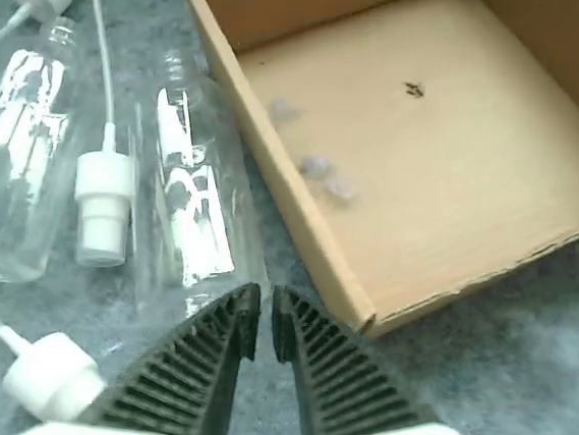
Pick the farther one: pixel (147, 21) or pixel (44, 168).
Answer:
Pixel (147, 21)
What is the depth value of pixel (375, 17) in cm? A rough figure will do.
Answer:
23 cm
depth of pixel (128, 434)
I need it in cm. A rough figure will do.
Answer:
7 cm
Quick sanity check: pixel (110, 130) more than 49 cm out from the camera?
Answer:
No
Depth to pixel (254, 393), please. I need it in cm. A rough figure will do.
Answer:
16 cm
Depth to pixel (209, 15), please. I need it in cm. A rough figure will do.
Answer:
18 cm
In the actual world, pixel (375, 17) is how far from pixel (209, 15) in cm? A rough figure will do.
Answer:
9 cm
